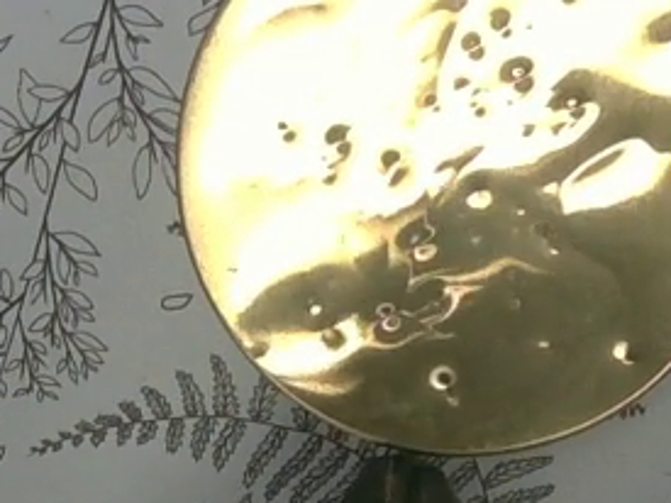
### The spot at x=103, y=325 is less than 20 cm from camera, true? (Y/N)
Y

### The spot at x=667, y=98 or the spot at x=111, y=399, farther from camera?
spot at x=111, y=399

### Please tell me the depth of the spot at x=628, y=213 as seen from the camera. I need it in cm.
13.2

